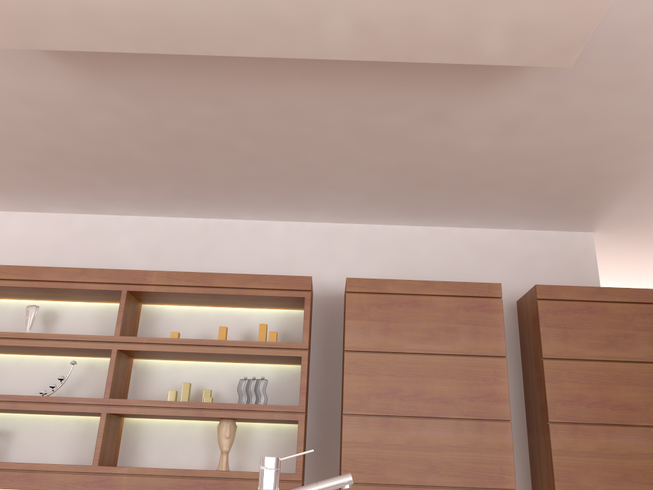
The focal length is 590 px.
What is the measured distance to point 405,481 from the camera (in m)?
3.04

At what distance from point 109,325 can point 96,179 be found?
0.90m

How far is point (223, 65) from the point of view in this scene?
8.01 feet

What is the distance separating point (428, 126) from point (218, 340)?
1.62 m

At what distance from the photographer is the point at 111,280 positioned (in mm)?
3419

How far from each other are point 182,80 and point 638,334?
2778 millimetres

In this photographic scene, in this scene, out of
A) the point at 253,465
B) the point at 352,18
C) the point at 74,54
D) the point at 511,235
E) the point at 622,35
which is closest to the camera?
the point at 352,18

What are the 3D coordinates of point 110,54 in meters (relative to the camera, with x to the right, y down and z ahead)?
(-0.88, -0.78, 2.40)

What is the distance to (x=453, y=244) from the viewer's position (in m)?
3.90

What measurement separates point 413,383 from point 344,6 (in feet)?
6.71

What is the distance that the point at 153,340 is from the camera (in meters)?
3.29

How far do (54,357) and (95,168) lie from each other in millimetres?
1177

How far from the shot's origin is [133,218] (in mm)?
3963

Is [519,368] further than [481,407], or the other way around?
[519,368]

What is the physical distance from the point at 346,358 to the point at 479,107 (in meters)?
1.50

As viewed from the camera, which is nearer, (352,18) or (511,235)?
(352,18)

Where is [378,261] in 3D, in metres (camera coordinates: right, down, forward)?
(0.34, 0.11, 3.86)

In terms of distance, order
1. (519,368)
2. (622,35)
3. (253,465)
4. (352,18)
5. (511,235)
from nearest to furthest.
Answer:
(352,18)
(622,35)
(253,465)
(519,368)
(511,235)

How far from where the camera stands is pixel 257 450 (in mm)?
3372

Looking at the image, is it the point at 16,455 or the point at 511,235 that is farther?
the point at 511,235

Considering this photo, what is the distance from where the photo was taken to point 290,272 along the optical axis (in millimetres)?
3829

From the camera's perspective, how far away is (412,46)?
2082 millimetres

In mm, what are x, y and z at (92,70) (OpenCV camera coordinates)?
(-995, -742, 2509)
